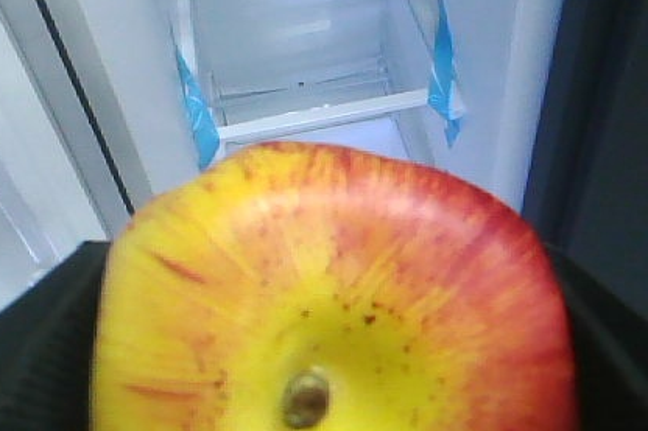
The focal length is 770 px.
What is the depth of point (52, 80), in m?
0.47
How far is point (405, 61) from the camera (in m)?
1.08
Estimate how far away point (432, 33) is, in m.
0.89
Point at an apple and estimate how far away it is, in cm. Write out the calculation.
Position in the image: (334, 322)
Edges: (98, 324), (567, 324)
Size in the image = 567 - 98 = 469 px
True size ~ 5.7 cm
Depth = focal length * true size / size in the image = 770 * 5.7 / 469 = 9.4 cm
